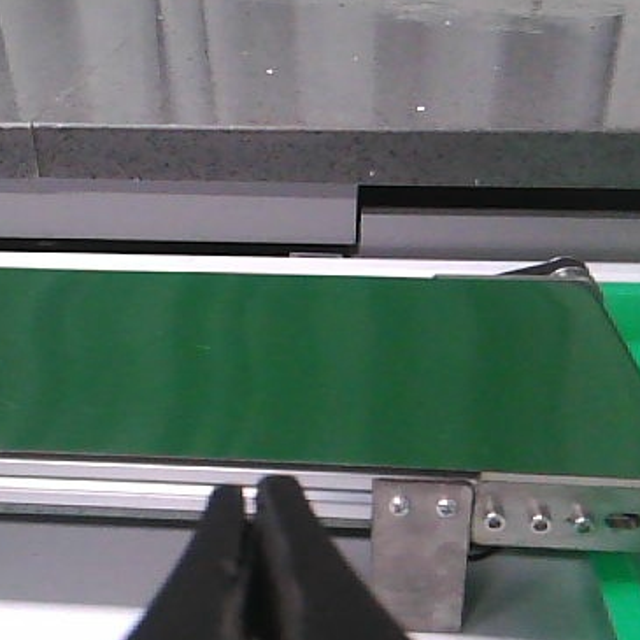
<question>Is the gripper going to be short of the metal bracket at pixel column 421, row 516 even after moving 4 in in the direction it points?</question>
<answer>yes</answer>
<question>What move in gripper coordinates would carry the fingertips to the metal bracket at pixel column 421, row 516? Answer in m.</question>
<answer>right 0.056 m, down 0.100 m, forward 0.156 m</answer>
